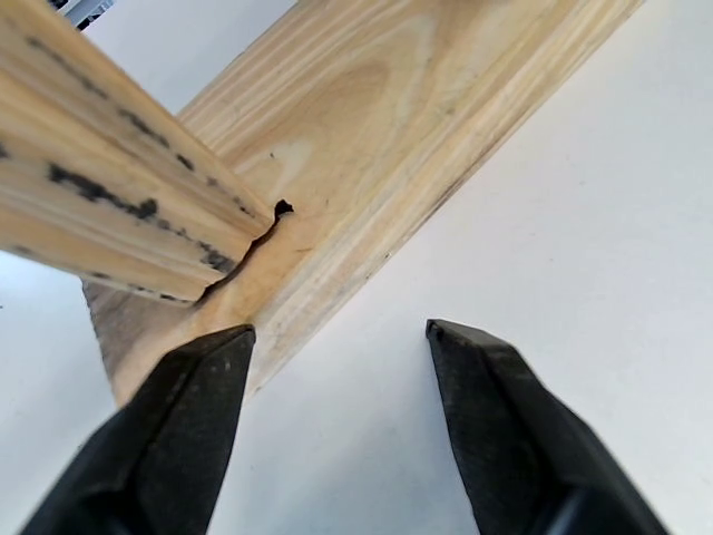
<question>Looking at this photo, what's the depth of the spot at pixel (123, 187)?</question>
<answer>8.4 cm</answer>
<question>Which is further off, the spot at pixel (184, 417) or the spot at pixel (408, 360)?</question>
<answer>The spot at pixel (408, 360)</answer>
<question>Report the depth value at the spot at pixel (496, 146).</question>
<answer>12.4 cm</answer>
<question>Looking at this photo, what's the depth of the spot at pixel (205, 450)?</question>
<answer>7.0 cm</answer>
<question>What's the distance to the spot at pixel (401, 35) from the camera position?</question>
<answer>14.3 cm</answer>
